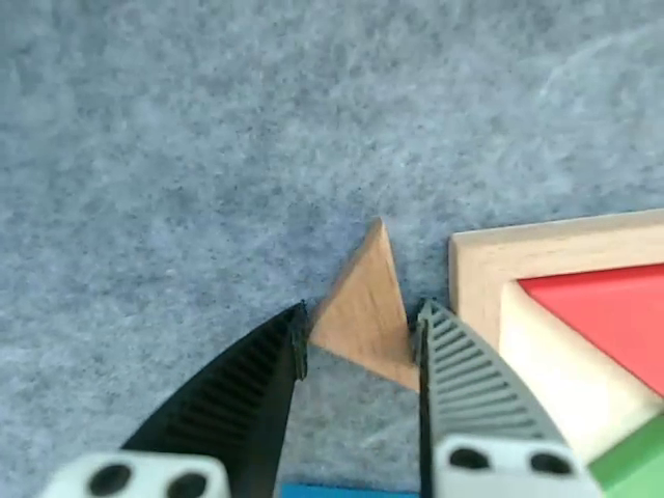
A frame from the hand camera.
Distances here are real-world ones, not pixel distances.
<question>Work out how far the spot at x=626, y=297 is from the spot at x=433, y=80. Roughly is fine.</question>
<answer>About 3 in.</answer>
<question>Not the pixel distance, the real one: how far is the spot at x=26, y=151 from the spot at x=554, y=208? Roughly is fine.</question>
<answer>About 5 in.</answer>
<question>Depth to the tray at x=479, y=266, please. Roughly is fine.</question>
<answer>About 4 in.</answer>
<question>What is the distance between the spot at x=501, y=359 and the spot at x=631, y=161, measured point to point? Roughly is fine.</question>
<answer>About 2 in.</answer>
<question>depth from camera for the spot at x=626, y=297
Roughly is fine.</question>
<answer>About 4 in.</answer>
